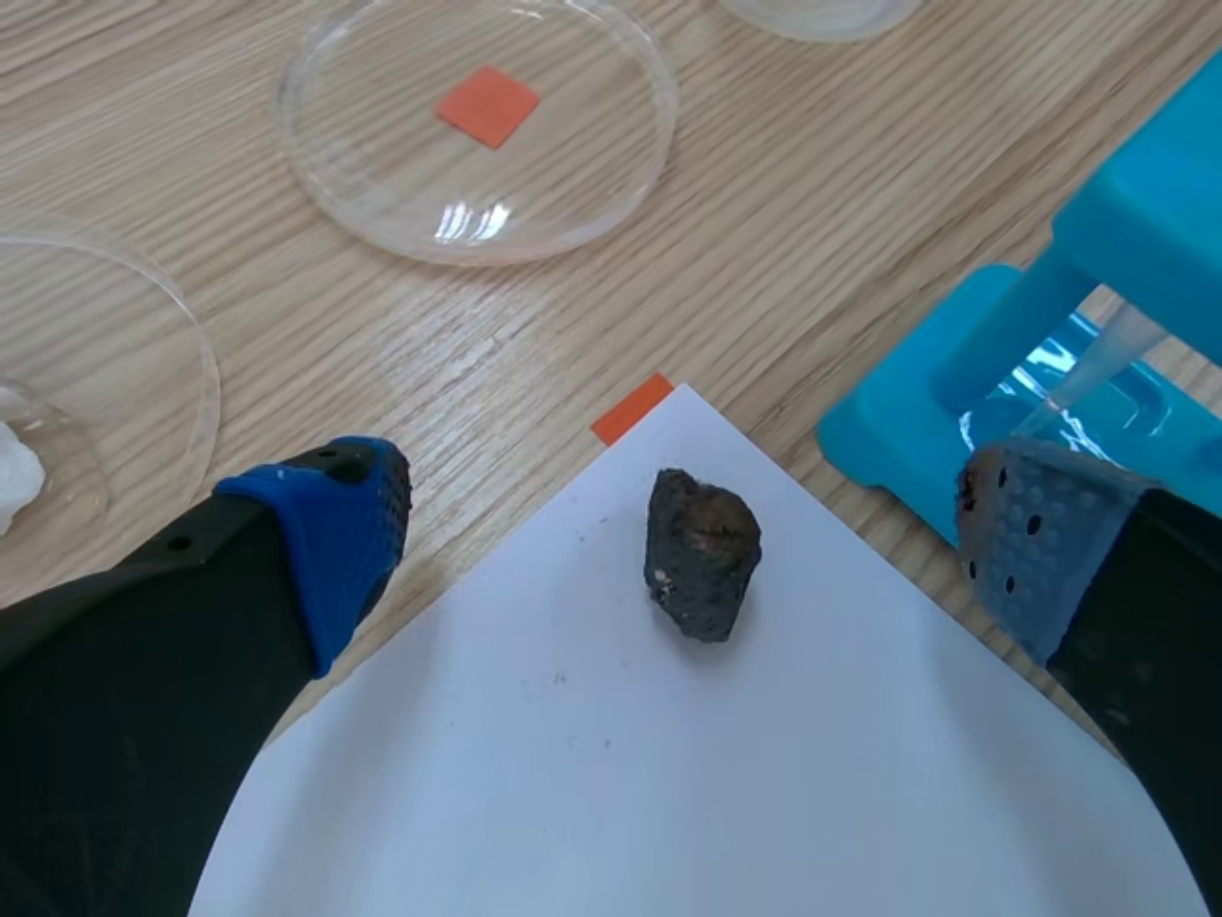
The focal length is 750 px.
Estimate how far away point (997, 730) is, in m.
0.13
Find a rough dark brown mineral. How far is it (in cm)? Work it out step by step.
Position in the image: (701, 539)
Opposite edges: (670, 615), (720, 487)
Size in the image = √((720 - 670)² + (615 - 487)²) = 137 px
Actual size ≈ 2.3 cm
Depth = focal length · actual size / size in the image = 750 · 2.3 / 137 = 12.6 cm
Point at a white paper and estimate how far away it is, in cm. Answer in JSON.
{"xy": [541, 755], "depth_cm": 12.1}
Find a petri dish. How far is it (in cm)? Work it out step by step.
Position in the image: (396, 176)
Opposite edges: (281, 131), (673, 131)
Size in the image = 673 - 281 = 392 px
Actual size ≈ 9.1 cm
Depth = focal length · actual size / size in the image = 750 · 9.1 / 392 = 17.4 cm
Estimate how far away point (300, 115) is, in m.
0.17
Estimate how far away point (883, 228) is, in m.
0.17
